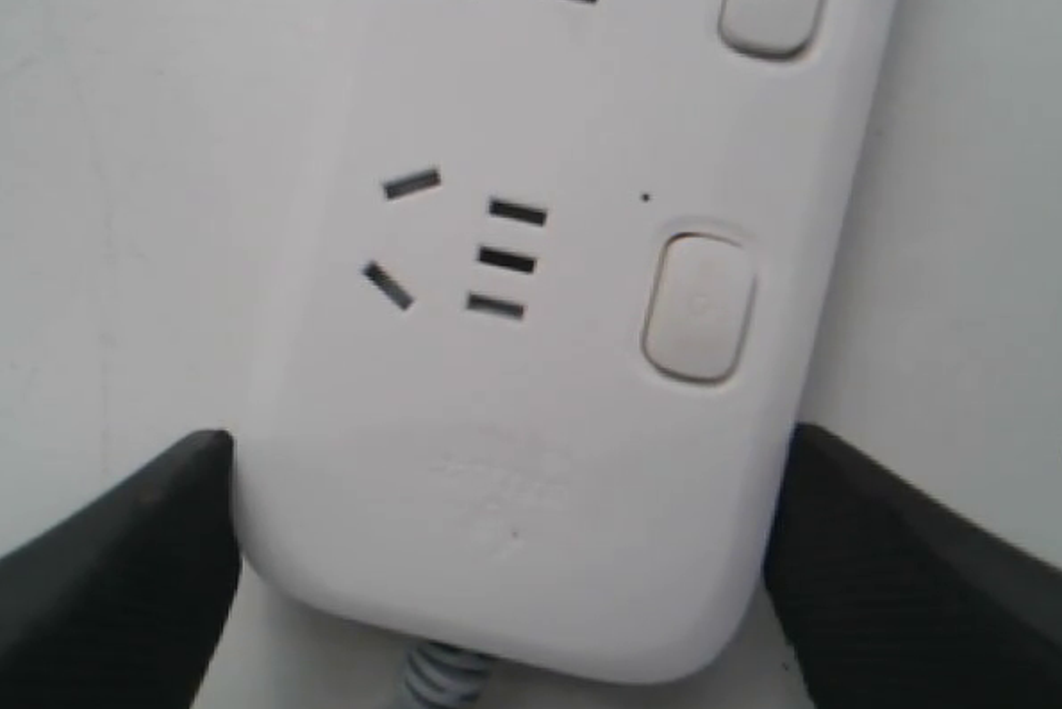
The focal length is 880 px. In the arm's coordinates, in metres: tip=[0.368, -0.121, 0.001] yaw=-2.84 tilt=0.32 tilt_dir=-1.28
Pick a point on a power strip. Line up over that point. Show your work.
Power strip: at (538, 404)
Where the gripper would land: (508, 527)
Error right in the picture ≈ 0.004 m
Error up in the picture ≈ 0.019 m
Picture right, in the arm's axes = (cos(yaw), sin(yaw)) = (cos(-2.84), sin(-2.84)) = (-0.955, -0.297)
Picture up, in the arm's axes = (-sin(yaw), cos(yaw)) = (0.297, -0.955)
Move = error right · picture right + error up · picture up = 0.004 · (-0.955, -0.297) + 0.019 · (0.297, -0.955) = (0.002, -0.019) m
New position = tip + move = (0.368, -0.121) + (0.002, -0.019) = (0.370, -0.140) m
Distance to move = √(0.002² + (-0.019)²) = 0.019 m
Lined up to begin with (within 0.02 m)? 0.019 < 0.02, so yes
